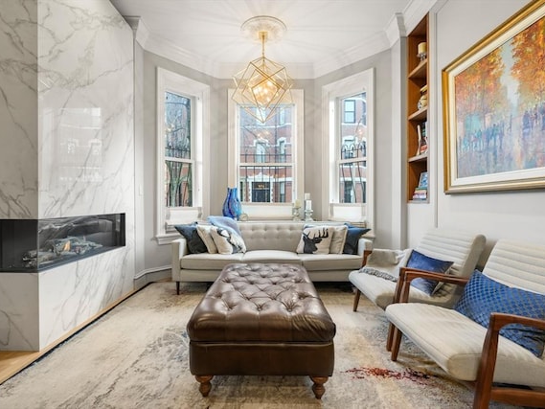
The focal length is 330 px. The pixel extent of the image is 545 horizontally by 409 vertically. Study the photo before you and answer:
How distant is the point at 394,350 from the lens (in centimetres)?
215

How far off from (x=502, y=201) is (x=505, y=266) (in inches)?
21.4

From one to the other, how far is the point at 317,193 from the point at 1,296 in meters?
3.72

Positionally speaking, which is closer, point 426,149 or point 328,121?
point 426,149

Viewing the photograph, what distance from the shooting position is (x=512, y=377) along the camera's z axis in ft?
4.61

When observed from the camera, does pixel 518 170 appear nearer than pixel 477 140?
Yes

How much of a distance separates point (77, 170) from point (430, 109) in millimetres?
3258

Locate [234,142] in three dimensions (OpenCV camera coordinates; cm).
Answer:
(-57, -92, 484)

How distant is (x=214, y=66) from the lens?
4729mm

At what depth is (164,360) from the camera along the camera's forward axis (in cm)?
213

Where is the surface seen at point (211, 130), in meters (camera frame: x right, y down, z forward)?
(-0.89, -1.07, 4.77)

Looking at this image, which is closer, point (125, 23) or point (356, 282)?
point (356, 282)

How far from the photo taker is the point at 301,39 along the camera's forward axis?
4.10m

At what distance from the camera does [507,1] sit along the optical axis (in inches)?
85.6

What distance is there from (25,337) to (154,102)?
2.93 m

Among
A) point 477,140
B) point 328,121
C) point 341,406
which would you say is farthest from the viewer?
point 328,121

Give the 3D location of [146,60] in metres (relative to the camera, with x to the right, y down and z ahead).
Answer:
(-1.56, -1.77, 4.04)

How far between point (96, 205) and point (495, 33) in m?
3.37

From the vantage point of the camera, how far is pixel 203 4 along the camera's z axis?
3340mm

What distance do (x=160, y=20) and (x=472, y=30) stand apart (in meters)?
3.09

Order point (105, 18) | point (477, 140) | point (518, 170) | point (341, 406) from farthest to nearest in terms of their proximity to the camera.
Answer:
point (105, 18) > point (477, 140) > point (518, 170) > point (341, 406)

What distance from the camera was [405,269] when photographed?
222cm

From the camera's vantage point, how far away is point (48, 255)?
2467mm
